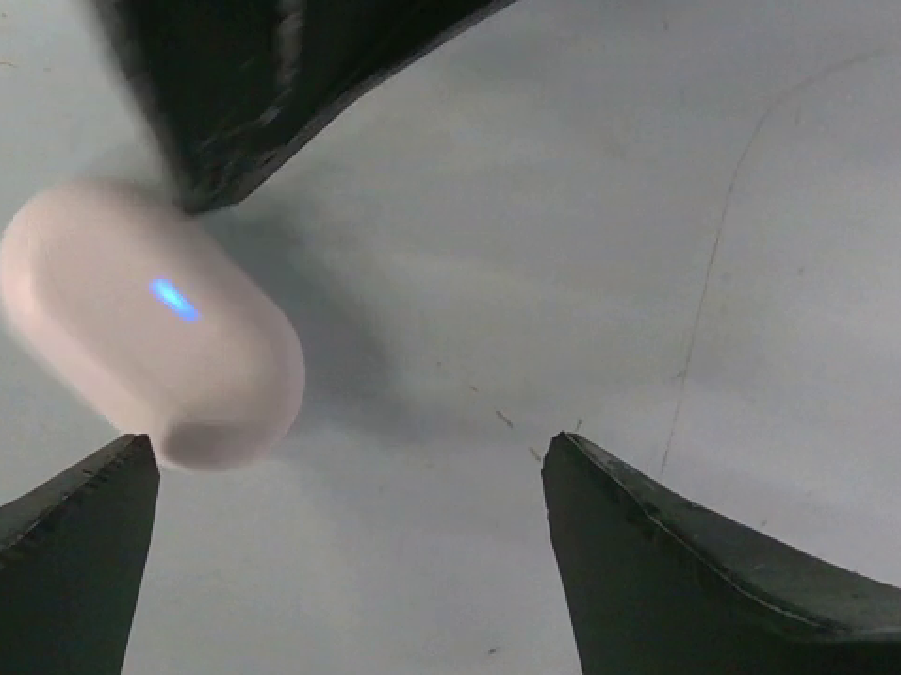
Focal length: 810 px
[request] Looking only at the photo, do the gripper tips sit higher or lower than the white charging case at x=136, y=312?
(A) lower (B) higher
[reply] A
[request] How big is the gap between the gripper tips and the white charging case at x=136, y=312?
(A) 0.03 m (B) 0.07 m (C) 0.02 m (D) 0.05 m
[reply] D
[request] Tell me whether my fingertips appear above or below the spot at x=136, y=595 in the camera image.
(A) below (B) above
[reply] B
